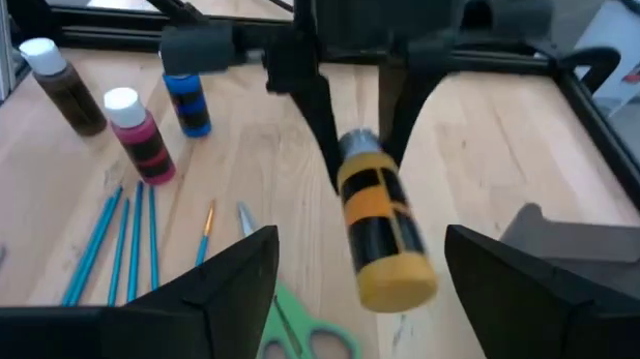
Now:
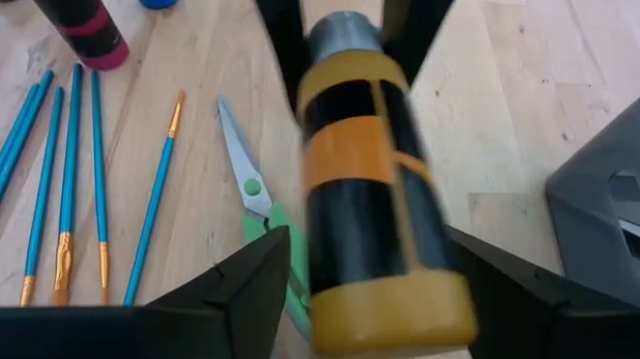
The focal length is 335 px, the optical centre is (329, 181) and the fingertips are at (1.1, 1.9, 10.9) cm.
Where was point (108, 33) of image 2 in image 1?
[164, 162]
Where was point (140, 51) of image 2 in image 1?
[183, 168]
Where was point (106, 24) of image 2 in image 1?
[164, 156]
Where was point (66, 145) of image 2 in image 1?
[131, 243]
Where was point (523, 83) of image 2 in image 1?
[465, 187]
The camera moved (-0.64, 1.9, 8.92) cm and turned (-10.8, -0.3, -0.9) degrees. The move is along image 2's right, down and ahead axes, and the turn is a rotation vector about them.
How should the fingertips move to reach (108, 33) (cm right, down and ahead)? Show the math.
Match in image 1: (164, 162)
Lens distortion: small
Without the rotation = (164, 162) rotated by (10.8, 0.3, 0.9) degrees = (162, 95)
Shift in y = 95 − 33 = 62 px
Pixels from centre = 95 − 181 = -86 px
Depth = (focal length × move down − pixels from centre × move ahead) / shift = (335 × 1.9 − (-86) × 8.92) / 62 = (636.5 − (-767.12)) / 62 = 1403.62 / 62 = 22.6 cm
Right of the camera ≈ -15.1 cm
Down from the camera ≈ -10.1 cm
From the fingertips = (right, down, depth) − fingertips = (-15.1, -10.1, 22.6) − (1.1, 1.9, 10.9) = (-16.2, -12.0, 11.7) cm
Between the fingers? no
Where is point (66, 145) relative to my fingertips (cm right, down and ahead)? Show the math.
Match in image 1: (131, 243)
Lens distortion: small
Without the rotation = (131, 243) rotated by (10.8, 0.3, 0.9) degrees = (136, 176)
Shift in x = 136 − 66 = 70 px
Pixels from centre = 136 − 329 = -193 px
Depth = (focal length × move right − pixels from centre × move ahead) / shift = (335 × (-0.64) − (-193) × 8.92) / 70 = (-214.4 − (-1721.56)) / 70 = 1507.16 / 70 = 21.5 cm
Right of the camera ≈ -17.1 cm
Down from the camera ≈ -2.4 cm
From the fingertips = (right, down, depth) − fingertips = (-17.1, -2.4, 21.5) − (1.1, 1.9, 10.9) = (-18.2, -4.3, 10.6) cm
Between the fingers? no
